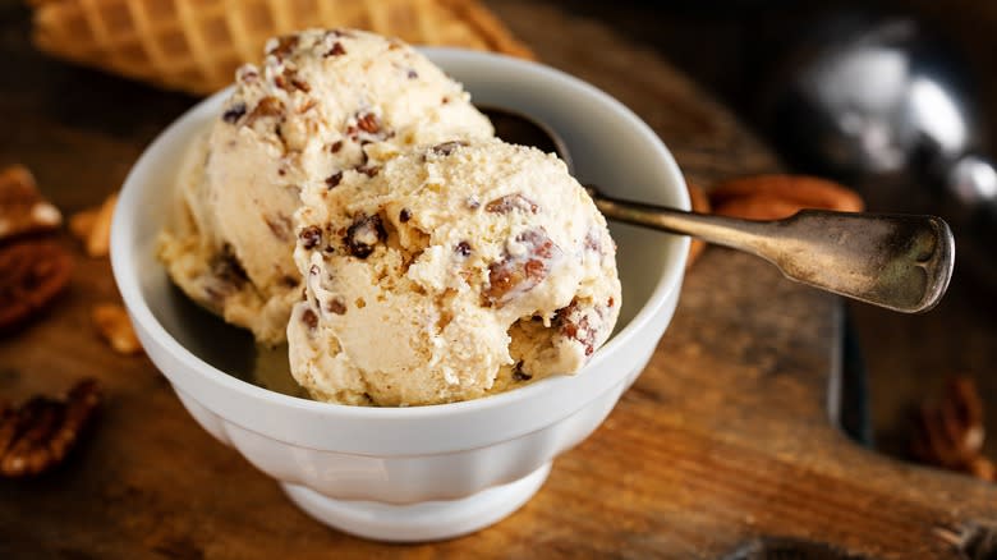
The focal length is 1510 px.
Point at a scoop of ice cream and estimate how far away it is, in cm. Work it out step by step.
Position in the image: (449, 278)
Opposite edges: (293, 313), (610, 239)
Apparent span = √((610 - 293)² + (313 - 239)²) = 326 px
True span ≈ 6.6 cm
Distance from the camera = focal length × true span / apparent span = 1510 × 6.6 / 326 = 30.6 cm
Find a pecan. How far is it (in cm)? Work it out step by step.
Position in the image: (781, 197)
Opposite edges: (710, 197), (860, 197)
Apparent span = 860 - 710 = 150 px
True span ≈ 4.2 cm
Distance from the camera = focal length × true span / apparent span = 1510 × 4.2 / 150 = 42.3 cm
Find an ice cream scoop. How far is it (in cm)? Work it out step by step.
Position in the image: (293, 150)
Opposite edges: (180, 285), (405, 45)
Apparent span = √((405 - 180)² + (285 - 45)²) = 329 px
True span ≈ 7.3 cm
Distance from the camera = focal length × true span / apparent span = 1510 × 7.3 / 329 = 33.5 cm
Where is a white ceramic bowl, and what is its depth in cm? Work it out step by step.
Position in the image: (444, 437)
Opposite edges: (198, 417), (684, 243)
Apparent span = √((684 - 198)² + (417 - 243)²) = 516 px
True span ≈ 11.0 cm
Distance from the camera = focal length × true span / apparent span = 1510 × 11.0 / 516 = 32.2 cm
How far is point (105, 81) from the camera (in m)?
0.487
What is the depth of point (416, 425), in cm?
29.5
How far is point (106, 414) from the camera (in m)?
0.378
